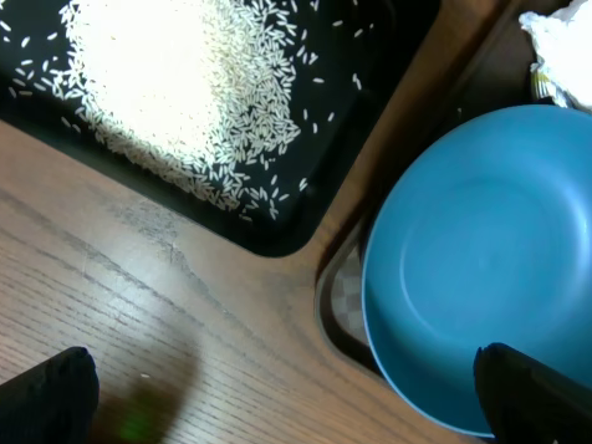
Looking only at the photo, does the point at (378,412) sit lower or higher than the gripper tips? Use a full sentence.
In the photo, the point at (378,412) appears lower than the gripper tips.

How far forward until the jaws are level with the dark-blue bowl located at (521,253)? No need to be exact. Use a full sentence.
The approach depth from the fingertips to the dark-blue bowl located at (521,253) is about 18 cm.

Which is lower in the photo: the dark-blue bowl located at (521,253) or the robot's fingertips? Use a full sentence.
In the photo, the robot's fingertips appear lower than the dark-blue bowl located at (521,253).

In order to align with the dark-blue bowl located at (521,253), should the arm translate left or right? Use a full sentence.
For alignment with the dark-blue bowl located at (521,253), the direction of travel is right.

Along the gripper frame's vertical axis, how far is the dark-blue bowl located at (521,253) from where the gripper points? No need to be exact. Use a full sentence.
The gripper's vertical error to the dark-blue bowl located at (521,253), expressed in its own frame, is 7 cm down.

